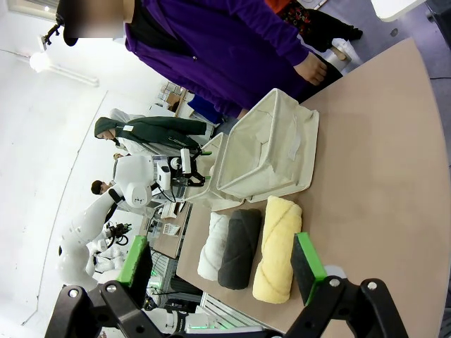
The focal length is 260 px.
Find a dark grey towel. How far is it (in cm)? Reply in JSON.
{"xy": [244, 224], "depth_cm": 65.3}
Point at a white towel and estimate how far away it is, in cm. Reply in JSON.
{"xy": [210, 260], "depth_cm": 74.3}
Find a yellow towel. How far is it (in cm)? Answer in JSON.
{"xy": [273, 279], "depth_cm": 46.5}
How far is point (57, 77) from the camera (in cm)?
477.4
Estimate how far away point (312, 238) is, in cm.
49.1
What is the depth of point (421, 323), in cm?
22.3
